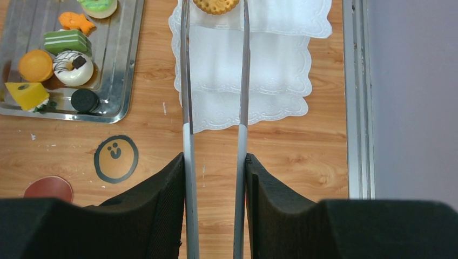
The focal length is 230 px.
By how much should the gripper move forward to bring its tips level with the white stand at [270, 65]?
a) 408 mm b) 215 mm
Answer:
b)
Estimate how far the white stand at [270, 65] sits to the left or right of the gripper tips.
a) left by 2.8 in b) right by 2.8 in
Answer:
b)
